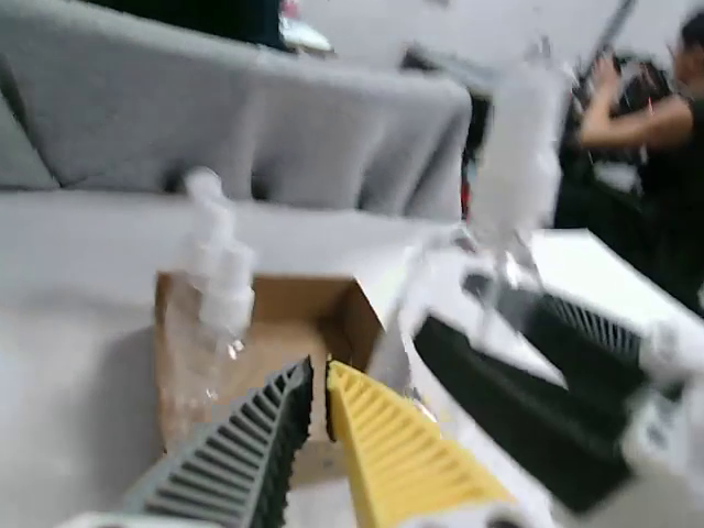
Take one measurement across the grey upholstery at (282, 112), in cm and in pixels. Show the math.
True size: about 42.3 cm
Edge pixels: (13, 90), (466, 127)
Size in the image = sqrt((466 - 13)^2 + (127 - 90)^2) = 455 px
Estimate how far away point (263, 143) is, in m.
0.501
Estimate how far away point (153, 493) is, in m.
0.079
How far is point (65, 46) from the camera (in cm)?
35.0
